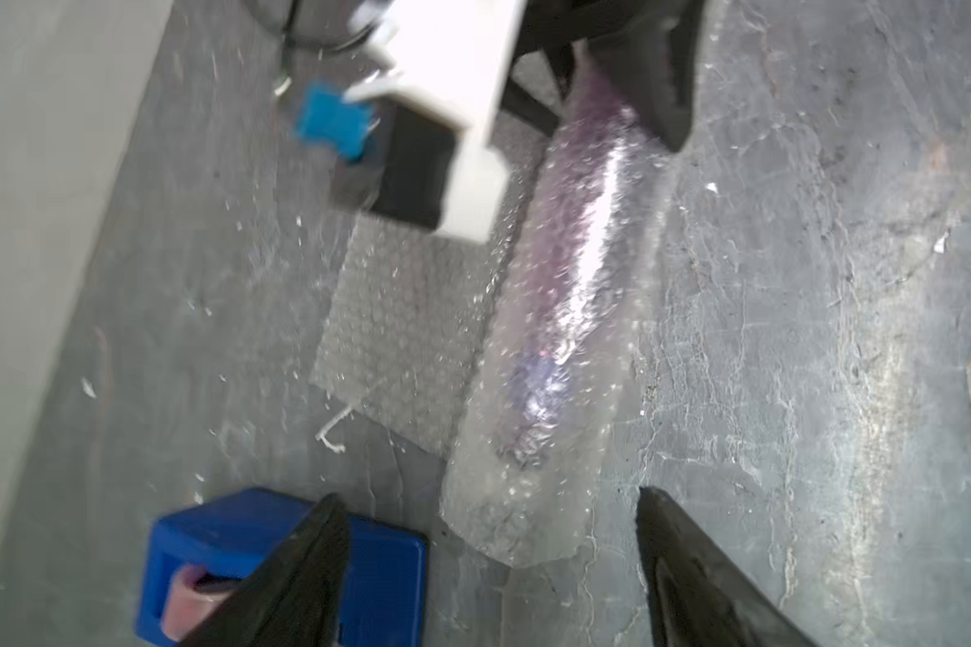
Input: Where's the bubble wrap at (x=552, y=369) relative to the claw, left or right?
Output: right
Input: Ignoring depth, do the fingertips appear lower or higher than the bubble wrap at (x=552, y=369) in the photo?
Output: lower
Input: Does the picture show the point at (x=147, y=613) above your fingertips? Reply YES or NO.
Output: NO
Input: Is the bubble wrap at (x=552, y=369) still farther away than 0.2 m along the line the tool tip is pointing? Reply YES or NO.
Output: NO
